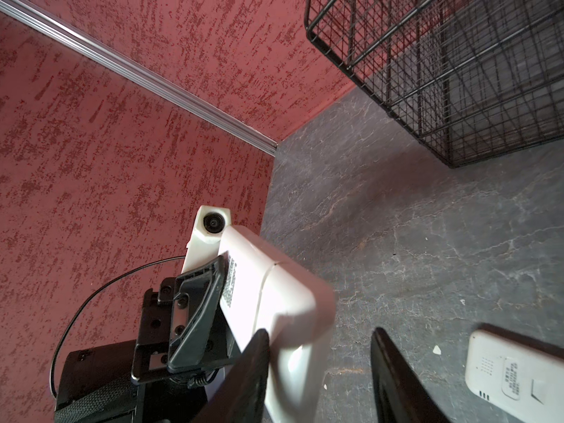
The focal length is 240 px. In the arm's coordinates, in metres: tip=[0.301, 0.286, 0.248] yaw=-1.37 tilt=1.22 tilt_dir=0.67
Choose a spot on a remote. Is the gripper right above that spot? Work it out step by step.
Remote: at (547, 376)
Spot straight below the gripper: (314, 341)
Error right in the image ≈ 0.021 m
Error up in the image ≈ -0.021 m
Image right, in the arm's axes = (cos(yaw), sin(yaw)) = (cos(-1.37), sin(-1.37)) = (0.199, -0.980)
Image up, in the arm's axes = (-sin(yaw), cos(yaw)) = (0.980, 0.199)
Move = error right * image right + error up * image up = 0.021 * (0.199, -0.980) + (-0.021) * (0.980, 0.199) = (-0.016, -0.025) m
Target = tip + move = (0.301, 0.286) + (-0.016, -0.025) = (0.285, 0.261) m
Length of the move = sqrt((-0.016)^2 + (-0.025)^2) = 0.030 m
Lined up (within 0.02 m)? 0.030 >= 0.02, so no
